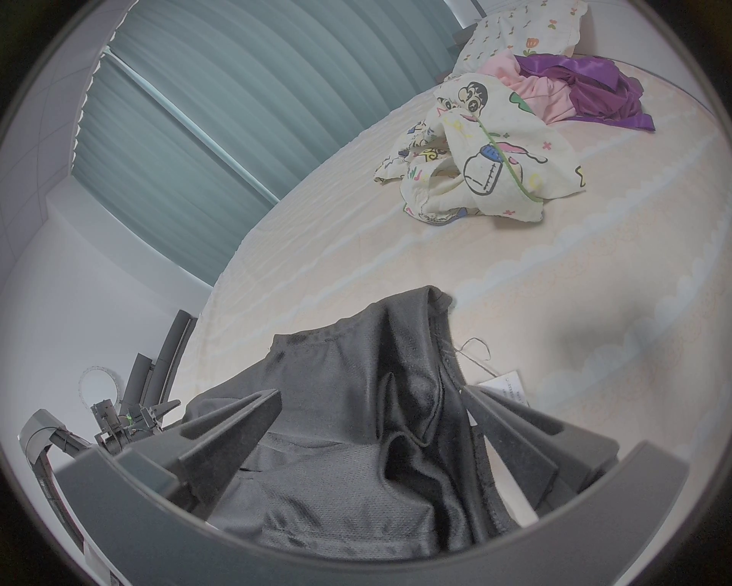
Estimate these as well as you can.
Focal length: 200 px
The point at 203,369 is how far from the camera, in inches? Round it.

16 inches.

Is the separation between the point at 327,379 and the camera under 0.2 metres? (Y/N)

Y.

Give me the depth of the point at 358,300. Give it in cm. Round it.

19 centimetres.

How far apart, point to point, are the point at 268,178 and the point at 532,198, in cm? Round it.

165 centimetres.

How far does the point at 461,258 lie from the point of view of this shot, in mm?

142 millimetres.

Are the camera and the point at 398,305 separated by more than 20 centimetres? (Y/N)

N.

